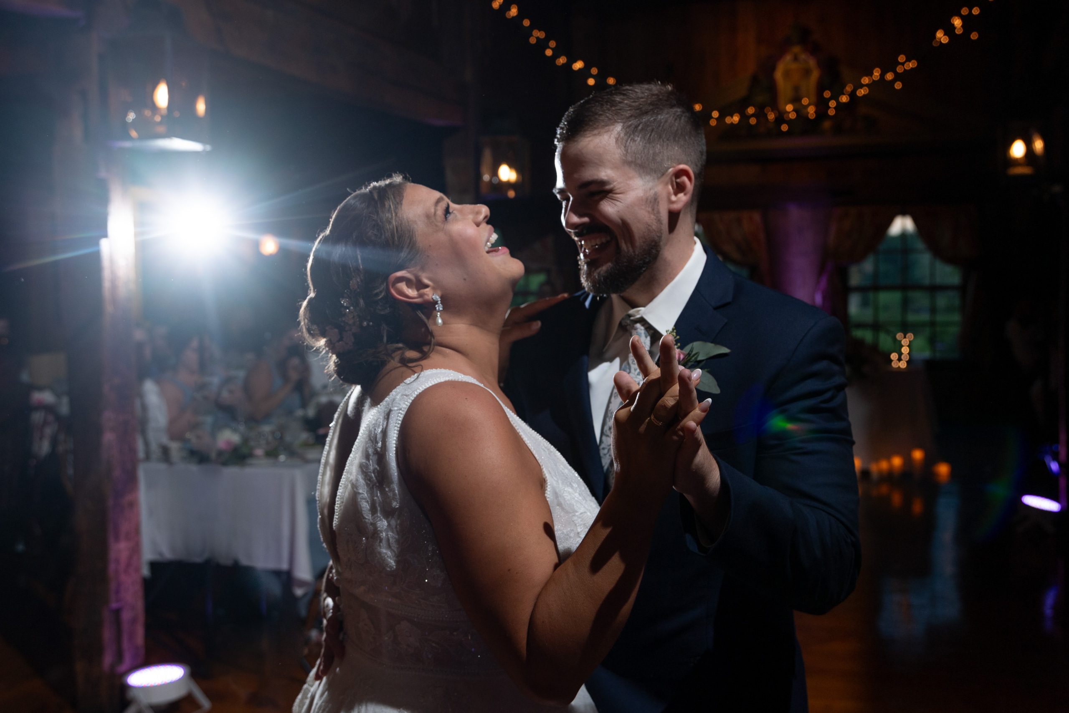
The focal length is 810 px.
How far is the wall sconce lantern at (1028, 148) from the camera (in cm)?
592.6
